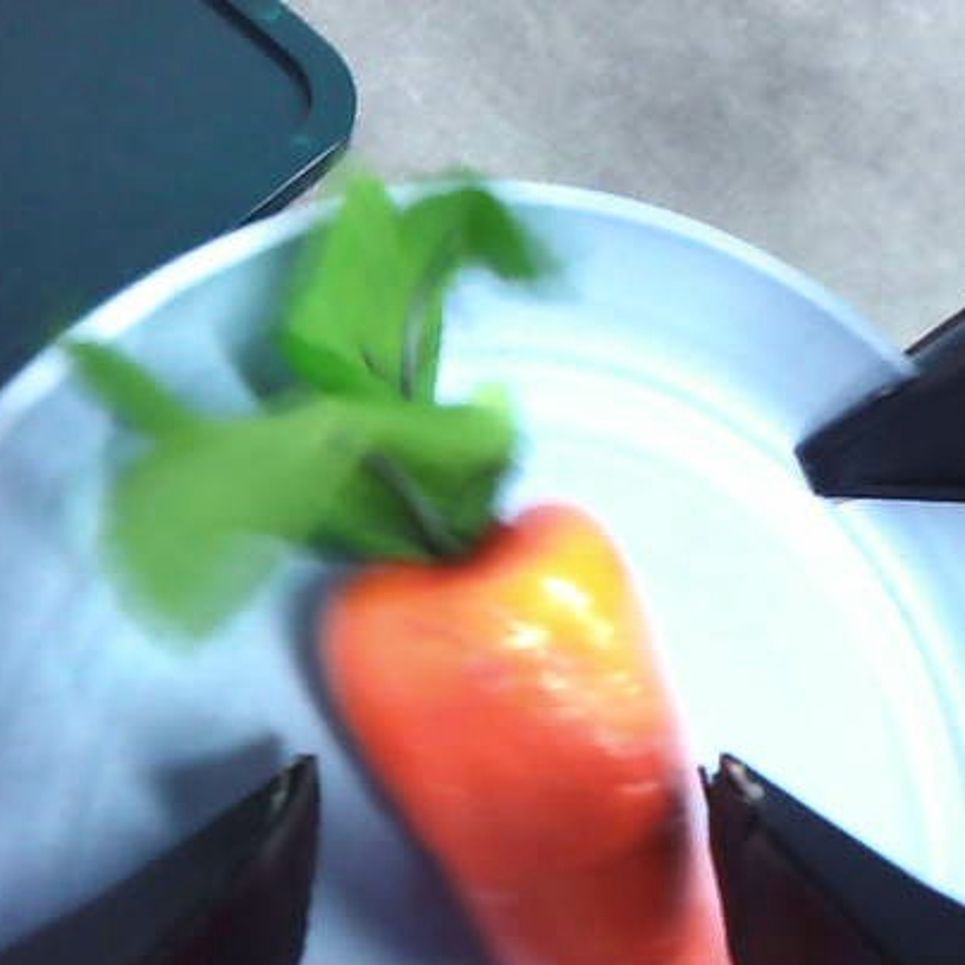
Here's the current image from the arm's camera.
Q: Which side is the plate at 3,746 on compared to the carrot at 486,650 in the image, right or left?
A: Left
Q: Approaching the carrot at 486,650: gripper down or up in the image?
A: Up
